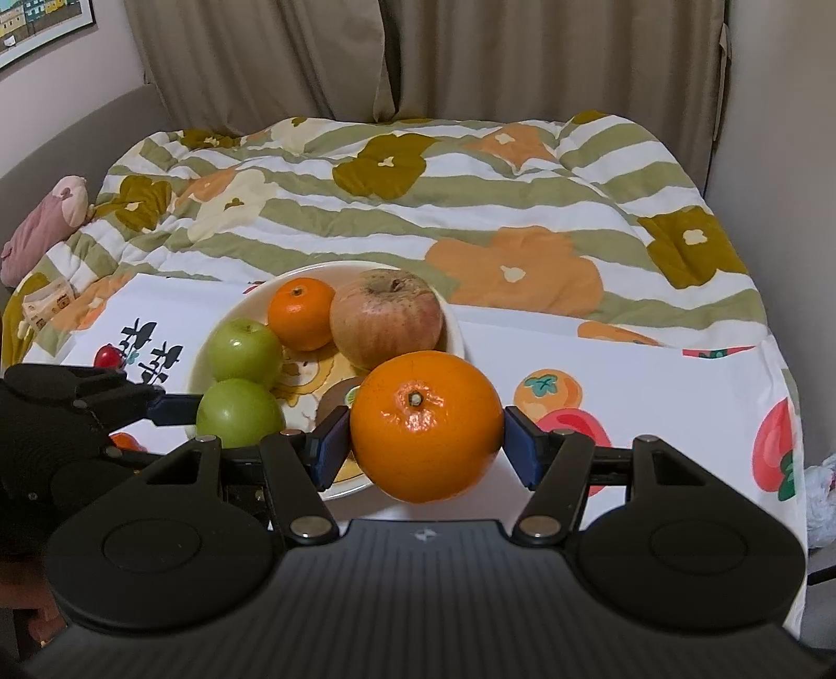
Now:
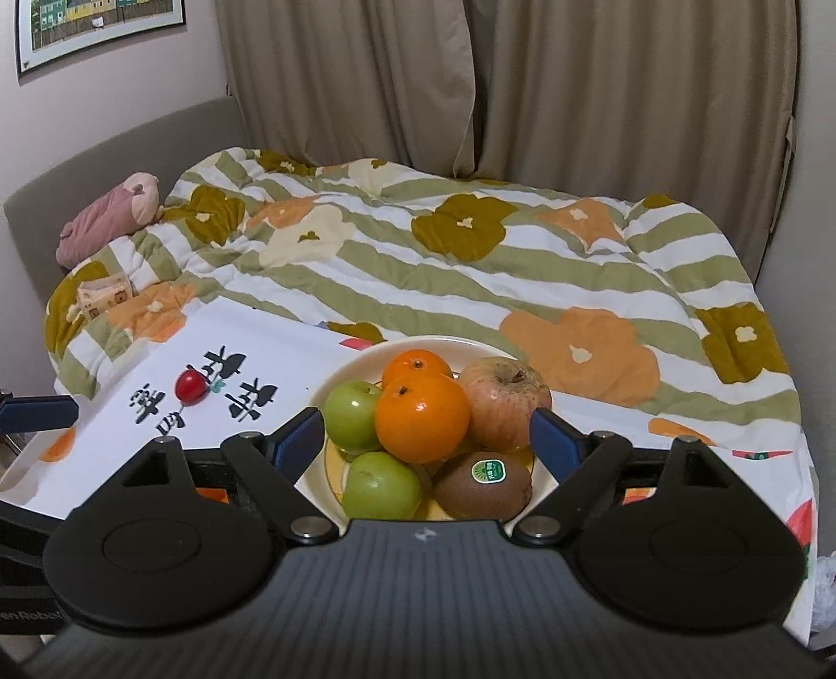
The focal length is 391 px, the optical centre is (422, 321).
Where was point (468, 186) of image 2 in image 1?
[390, 128]
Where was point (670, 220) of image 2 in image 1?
[602, 132]
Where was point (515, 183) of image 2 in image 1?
[439, 118]
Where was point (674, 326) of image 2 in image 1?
[615, 234]
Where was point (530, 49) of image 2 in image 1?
out of view
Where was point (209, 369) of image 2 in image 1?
[125, 343]
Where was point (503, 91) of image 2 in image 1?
[415, 29]
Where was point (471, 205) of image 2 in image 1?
[391, 144]
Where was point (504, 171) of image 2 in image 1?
[427, 109]
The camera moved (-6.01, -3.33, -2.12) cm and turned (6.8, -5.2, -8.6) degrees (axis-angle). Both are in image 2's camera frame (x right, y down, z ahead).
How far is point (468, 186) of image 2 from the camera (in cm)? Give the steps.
In image 1: (390, 128)
Lens distortion: too large to triangulate
Depth: about 108.0 cm
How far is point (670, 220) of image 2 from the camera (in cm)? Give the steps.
In image 1: (602, 132)
Lens distortion: too large to triangulate
Depth: about 83.2 cm
